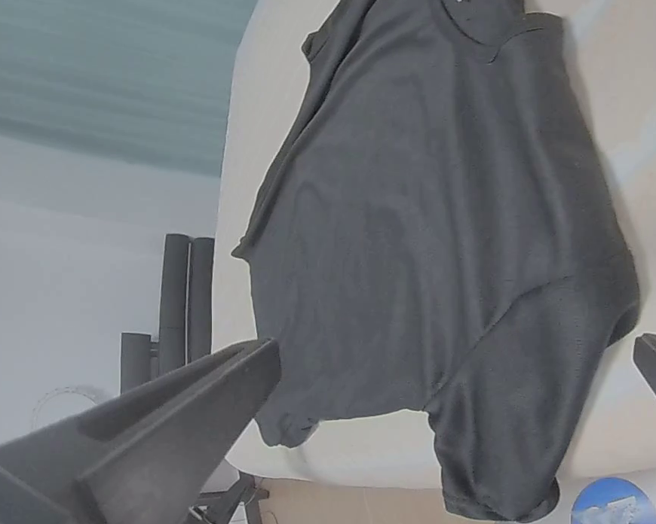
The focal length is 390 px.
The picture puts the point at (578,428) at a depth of 0.157 metres.
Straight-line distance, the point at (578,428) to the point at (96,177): 2.869 metres.
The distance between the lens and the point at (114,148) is 2.462 metres.
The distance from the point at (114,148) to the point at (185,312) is 1.128 metres.
